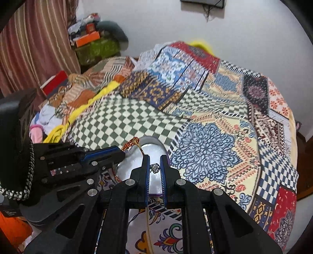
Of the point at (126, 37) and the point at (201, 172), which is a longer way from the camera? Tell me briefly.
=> The point at (126, 37), by depth.
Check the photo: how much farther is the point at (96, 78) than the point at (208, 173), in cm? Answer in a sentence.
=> It's 60.7 cm farther away.
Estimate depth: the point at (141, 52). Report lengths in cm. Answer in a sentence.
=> It's roughly 129.9 cm from the lens.
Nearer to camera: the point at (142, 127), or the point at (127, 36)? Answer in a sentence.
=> That would be the point at (142, 127).
